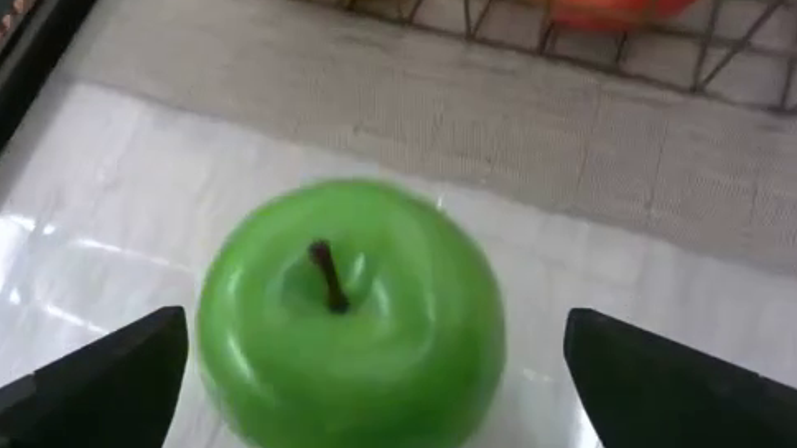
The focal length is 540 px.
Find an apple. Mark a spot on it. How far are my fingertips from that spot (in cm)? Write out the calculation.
Where the fingertips would meet: pixel (380, 330), depth ≈ 11.0 cm
Apple: pixel (351, 326), depth ≈ 11.1 cm
Ahead = object depth − fingertip depth = 11.1 − 11.0 = 0.1 cm
Right of the fingertips ≈ -0.6 cm
Down from the fingertips ≈ 0.0 cm
Total distance = √(ahead² + right² + down²) = √(0.1² + (-0.6)² + 0.0²) = 0.6 cm
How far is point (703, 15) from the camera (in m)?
0.205
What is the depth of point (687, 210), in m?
0.178
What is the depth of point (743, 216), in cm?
17.4
